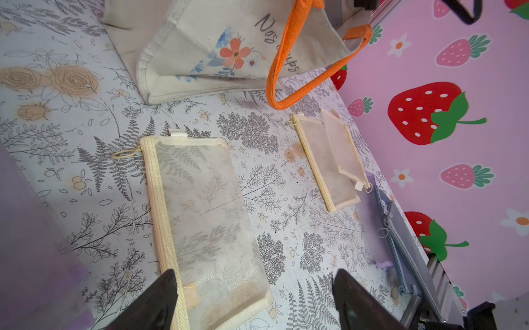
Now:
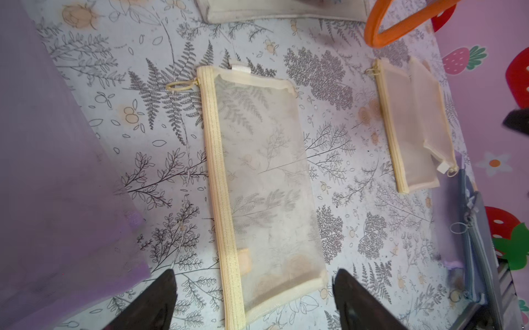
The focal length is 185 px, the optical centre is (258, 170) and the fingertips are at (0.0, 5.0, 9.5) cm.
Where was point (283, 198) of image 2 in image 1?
[225, 232]
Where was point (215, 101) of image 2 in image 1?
[156, 162]
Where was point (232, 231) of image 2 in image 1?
[177, 268]
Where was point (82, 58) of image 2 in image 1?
[34, 143]
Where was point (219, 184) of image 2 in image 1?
[162, 229]
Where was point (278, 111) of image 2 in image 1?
[215, 162]
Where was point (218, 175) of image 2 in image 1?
[162, 221]
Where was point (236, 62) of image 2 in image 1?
[175, 130]
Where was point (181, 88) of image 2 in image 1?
[127, 155]
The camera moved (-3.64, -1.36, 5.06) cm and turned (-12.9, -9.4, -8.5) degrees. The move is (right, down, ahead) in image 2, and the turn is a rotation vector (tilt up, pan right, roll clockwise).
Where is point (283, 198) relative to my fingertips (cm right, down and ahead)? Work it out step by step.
Match in image 1: (225, 232)
Lens distortion: small
Without the rotation = (225, 232) rotated by (12.9, 9.4, 8.5) degrees = (251, 185)
Parallax in x = 251 − 283 = -32 px
Pixels from centre = 251 − 258 = -7 px
Depth = (focal length × move right − pixels from centre × move ahead) ÷ parallax = (185 × (-3.64) − (-7) × 5.06) ÷ (-32) = (-673.4 − (-35.42)) ÷ (-32) = -637.98 ÷ (-32) = 19.9 cm
Right of the camera ≈ 2.7 cm
Down from the camera ≈ 2.8 cm
From the fingertips = (right, down, depth) − fingertips = (2.7, 2.8, 19.9) − (0.0, 5.0, 9.5) = (2.7, -2.2, 10.4) cm
Between the fingers? no
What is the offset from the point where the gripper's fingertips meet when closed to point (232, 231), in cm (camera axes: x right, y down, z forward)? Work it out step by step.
Match in image 1: (177, 268)
Lens distortion: small
Without the rotation = (177, 268) rotated by (12.9, 9.4, 8.5) degrees = (207, 207)
Parallax in x = 207 − 232 = -25 px
Pixels from centre = 207 − 258 = -51 px
Depth = (focal length × move right − pixels from centre × move ahead) ÷ parallax = (185 × (-3.64) − (-51) × 5.06) ÷ (-25) = (-673.4 − (-258.06)) ÷ (-25) = -415.34 ÷ (-25) = 16.6 cm
Right of the camera ≈ -2.3 cm
Down from the camera ≈ 5.1 cm
From the fingertips = (right, down, depth) − fingertips = (-2.3, 5.1, 16.6) − (0.0, 5.0, 9.5) = (-2.3, 0.1, 7.1) cm
Between the fingers? no
